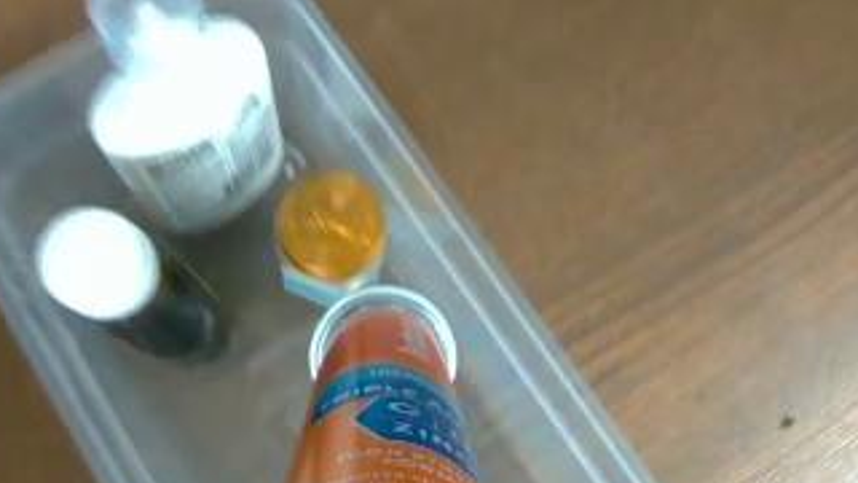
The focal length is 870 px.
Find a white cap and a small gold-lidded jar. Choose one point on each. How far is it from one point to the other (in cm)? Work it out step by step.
White cap: at (97, 256), depth ≈ 24.9 cm
Small gold-lidded jar: at (328, 210), depth ≈ 31.7 cm
Gap across the image ≈ 6.3 cm
Depth gap = 31.7 − 24.9 = 6.8 cm
Total distance = √(gap across the image² + depth gap²) = √(6.3² + 6.8²) = 9.3 cm
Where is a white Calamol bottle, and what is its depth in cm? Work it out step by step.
Pixel: (180, 114)
Edge pixels: (93, 105), (269, 71)
Size in pixels = √((269 − 93)² + (105 − 71)²) = 179 px
Actual size ≈ 5.8 cm
Distance from the camera = focal length × actual size ÷ size in pixels = 870 × 5.8 ÷ 179 = 28.2 cm
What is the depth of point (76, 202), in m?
0.303
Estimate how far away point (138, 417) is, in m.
0.352
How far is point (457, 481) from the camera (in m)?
0.099
